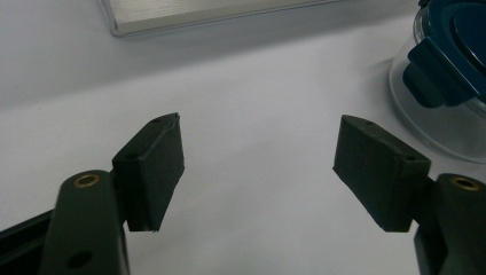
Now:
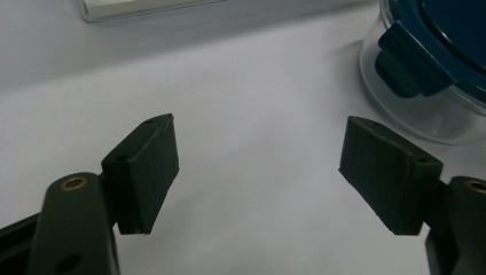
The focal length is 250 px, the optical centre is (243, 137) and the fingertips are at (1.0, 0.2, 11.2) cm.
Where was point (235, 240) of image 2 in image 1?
[239, 241]
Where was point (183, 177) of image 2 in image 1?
[191, 178]
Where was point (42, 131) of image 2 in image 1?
[71, 136]
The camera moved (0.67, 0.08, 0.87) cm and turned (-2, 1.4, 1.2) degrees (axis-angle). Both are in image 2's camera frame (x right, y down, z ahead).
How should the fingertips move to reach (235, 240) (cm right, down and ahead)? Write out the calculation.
Same point in image 1: (239, 241)
Lens distortion: small
Corrected for the turn = (239, 241) rotated by (2, -1.4, -1.2) degrees = (235, 231)
Disparity in y = 231 - 240 = -9 px, too small to triangulate
Depth by eye ≈ 13.9 cm
Right of the camera = (x - centre x) × depth / focal length = (235 - 243) × 13.9 / 250 = -0.4 cm
Down from the camera = (y - centre y) × depth / focal length = (240 - 137) × 13.9 / 250 = 5.7 cm
Offset = (right, down, depth) - fingertips = (-0.4, 5.7, 13.9) - (1.0, 0.2, 11.2) = (-1.4, 5.5, 2.7) cm
Is that point where the fingertips would close? no
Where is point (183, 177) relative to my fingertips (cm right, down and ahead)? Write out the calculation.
Same point in image 1: (191, 178)
Lens distortion: small
Corrected for the turn = (191, 178) rotated by (2, -1.4, -1.2) degrees = (186, 170)
Disparity in y = 170 - 177 = -7 px, too small to triangulate
Depth by eye ≈ 14.9 cm
Right of the camera = (x - centre x) × depth / focal length = (183 - 243) × 14.9 / 250 = -3.6 cm
Down from the camera = (y - centre y) × depth / focal length = (177 - 137) × 14.9 / 250 = 2.4 cm
Offset = (right, down, depth) - fingertips = (-3.6, 2.4, 14.9) - (1.0, 0.2, 11.2) = (-4.6, 2.2, 3.7) cm
Is that point where the fingertips would close? no
